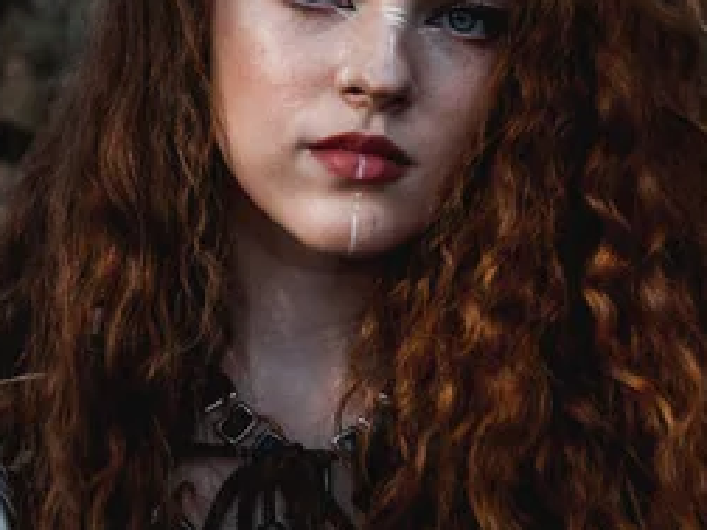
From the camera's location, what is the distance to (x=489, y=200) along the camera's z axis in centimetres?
164

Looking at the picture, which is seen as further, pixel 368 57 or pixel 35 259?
pixel 35 259

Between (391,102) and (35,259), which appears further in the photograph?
(35,259)

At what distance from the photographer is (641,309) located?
1.69 m

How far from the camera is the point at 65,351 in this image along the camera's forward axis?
162 cm

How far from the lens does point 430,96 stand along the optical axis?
151 centimetres

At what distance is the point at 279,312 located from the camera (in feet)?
5.36

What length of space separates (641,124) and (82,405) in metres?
0.73

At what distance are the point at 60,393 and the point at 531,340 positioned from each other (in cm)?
54

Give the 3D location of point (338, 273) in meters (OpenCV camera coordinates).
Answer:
(-0.02, 0.01, 1.64)

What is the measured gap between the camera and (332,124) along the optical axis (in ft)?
4.79

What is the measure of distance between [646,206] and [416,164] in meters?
0.34

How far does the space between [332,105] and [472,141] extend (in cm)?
19

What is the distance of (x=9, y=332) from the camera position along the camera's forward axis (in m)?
1.74

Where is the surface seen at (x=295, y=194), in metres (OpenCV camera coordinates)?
(-0.06, -0.07, 1.50)

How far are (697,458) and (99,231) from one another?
0.74 m

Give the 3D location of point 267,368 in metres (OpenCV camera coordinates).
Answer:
(-0.10, 0.12, 1.63)

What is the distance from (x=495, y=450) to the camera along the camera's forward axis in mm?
1609

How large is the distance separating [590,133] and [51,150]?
69 cm

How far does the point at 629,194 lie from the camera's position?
171cm
